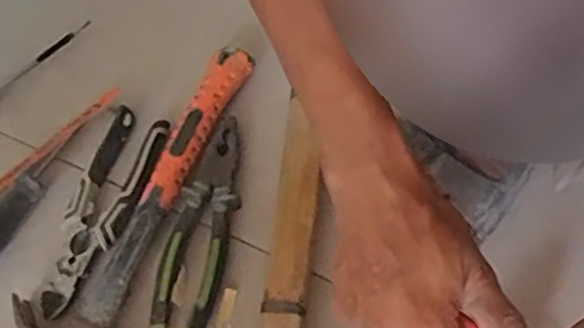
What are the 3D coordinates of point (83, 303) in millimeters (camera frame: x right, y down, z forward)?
(-162, 108, 534)

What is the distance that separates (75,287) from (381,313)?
11.38 inches

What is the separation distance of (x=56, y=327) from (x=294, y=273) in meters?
0.187

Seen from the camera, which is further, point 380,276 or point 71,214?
point 71,214

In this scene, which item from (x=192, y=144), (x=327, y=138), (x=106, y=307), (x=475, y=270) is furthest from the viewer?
(x=192, y=144)

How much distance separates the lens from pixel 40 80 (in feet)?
2.141

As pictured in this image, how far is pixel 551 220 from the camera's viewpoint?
55.1 cm

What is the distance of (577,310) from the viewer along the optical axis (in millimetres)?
536

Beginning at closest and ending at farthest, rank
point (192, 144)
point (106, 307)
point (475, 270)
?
point (475, 270) → point (106, 307) → point (192, 144)

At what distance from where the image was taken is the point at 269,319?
1.680 ft

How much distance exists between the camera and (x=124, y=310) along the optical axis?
0.534m

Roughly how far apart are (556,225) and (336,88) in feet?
0.857

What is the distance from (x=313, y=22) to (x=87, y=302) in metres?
0.288

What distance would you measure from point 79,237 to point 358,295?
0.941 ft

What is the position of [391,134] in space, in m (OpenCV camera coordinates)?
(0.055, -0.016, 0.380)

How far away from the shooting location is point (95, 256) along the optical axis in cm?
55.7

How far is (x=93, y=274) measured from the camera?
21.49 inches

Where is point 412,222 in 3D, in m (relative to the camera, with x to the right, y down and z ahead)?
(0.065, 0.031, 0.366)

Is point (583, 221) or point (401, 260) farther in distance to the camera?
point (583, 221)

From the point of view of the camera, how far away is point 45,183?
0.585 meters

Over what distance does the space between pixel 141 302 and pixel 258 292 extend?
0.091m

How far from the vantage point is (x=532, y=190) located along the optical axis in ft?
1.817

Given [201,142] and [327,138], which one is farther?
[201,142]
